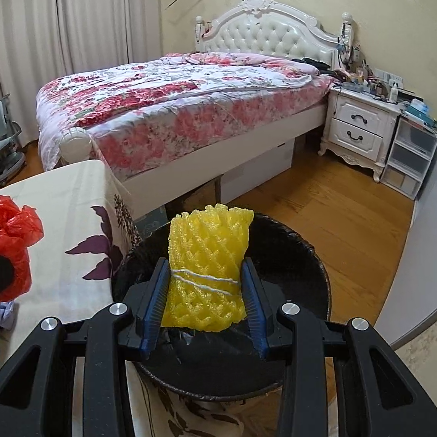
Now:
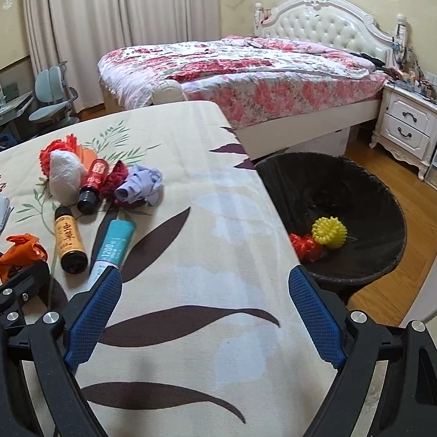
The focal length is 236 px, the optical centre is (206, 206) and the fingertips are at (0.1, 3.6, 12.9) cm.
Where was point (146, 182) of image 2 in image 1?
out of view
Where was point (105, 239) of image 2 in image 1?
out of view
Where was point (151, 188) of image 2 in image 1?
[1, 317]
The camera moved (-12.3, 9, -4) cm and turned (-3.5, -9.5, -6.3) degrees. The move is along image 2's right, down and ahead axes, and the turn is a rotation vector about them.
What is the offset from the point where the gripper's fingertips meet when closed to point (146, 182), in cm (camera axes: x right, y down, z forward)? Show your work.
In image 1: out of view, so can't triangulate
Estimated depth: about 20.2 cm
Right of the camera = (x - centre x) * depth / focal length = (146 - 206) * 20.2 / 236 = -5.1 cm
Down from the camera = (y - centre y) * depth / focal length = (182 - 206) * 20.2 / 236 = -2.1 cm
From the fingertips = (right, down, depth) - fingertips = (-5.1, -2.1, 20.2) - (0.1, 3.6, 12.9) = (-5.2, -5.7, 7.3) cm
Would the fingertips close on that exact spot? no
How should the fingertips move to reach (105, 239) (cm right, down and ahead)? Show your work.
In image 1: out of view, so can't triangulate
Estimated depth: about 18.1 cm
Right of the camera: about -8.3 cm
Down from the camera: about 2.7 cm
From the fingertips = (right, down, depth) - fingertips = (-8.3, 2.7, 18.1) - (0.1, 3.6, 12.9) = (-8.4, -0.9, 5.2) cm
Would the fingertips close on that exact spot? no
